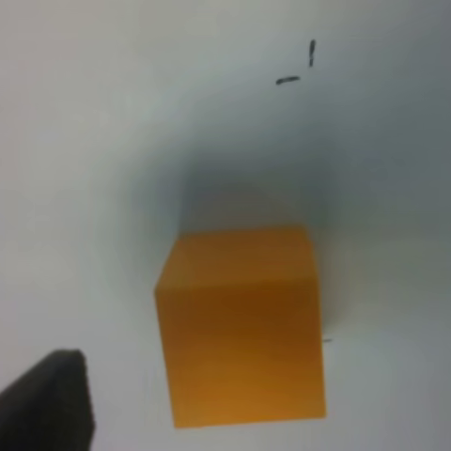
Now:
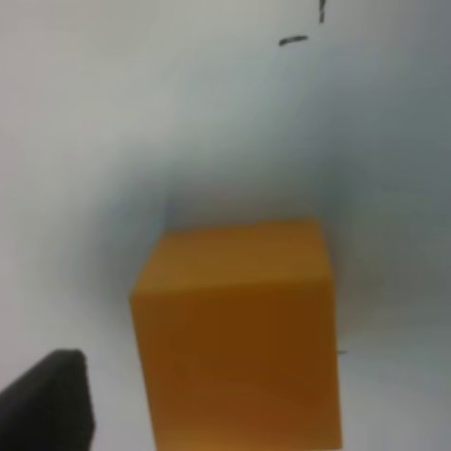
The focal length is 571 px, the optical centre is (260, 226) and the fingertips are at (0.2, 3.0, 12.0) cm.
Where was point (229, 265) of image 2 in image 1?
[236, 266]
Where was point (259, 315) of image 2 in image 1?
[260, 307]
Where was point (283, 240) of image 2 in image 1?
[279, 245]
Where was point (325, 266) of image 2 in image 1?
[312, 267]
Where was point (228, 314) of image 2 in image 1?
[236, 306]
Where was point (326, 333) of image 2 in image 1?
[314, 321]
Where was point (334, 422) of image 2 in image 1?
[320, 394]
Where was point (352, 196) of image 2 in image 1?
[338, 208]
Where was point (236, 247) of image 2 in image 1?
[240, 251]
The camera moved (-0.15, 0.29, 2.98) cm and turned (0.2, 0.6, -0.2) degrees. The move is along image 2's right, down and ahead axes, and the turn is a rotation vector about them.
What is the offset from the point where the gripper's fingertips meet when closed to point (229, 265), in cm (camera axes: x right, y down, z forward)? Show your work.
Same point in image 1: (236, 266)
Lens distortion: small
Corrected for the turn = (236, 266) rotated by (-0.2, -0.6, 0.2) degrees = (230, 268)
Shift in y = 268 - 265 = 3 px, too small to triangulate
Depth ≈ 12.7 cm
Right of the camera = (x - centre x) · depth / focal length = (229 - 260) · 12.7 / 571 = -0.7 cm
Down from the camera = (y - centre y) · depth / focal length = (265 - 226) · 12.7 / 571 = 0.9 cm
Offset = (right, down, depth) - fingertips = (-0.7, 0.9, 12.7) - (0.2, 3.0, 12.0) = (-0.9, -2.1, 0.7) cm
Between the fingers? maybe
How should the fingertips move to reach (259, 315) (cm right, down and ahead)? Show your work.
Same point in image 1: (260, 307)
Lens distortion: small
Corrected for the turn = (260, 307) rotated by (-0.2, -0.6, 0.2) degrees = (254, 309)
Shift in y = 309 - 315 = -6 px, too small to triangulate
Depth ≈ 11.7 cm
Right of the camera = (x - centre x) · depth / focal length = (259 - 260) · 11.7 / 571 = 0.0 cm
Down from the camera = (y - centre y) · depth / focal length = (315 - 226) · 11.7 / 571 = 1.8 cm
Offset = (right, down, depth) - fingertips = (0.0, 1.8, 11.7) - (0.2, 3.0, 12.0) = (-0.2, -1.2, -0.3) cm
Between the fingers? maybe
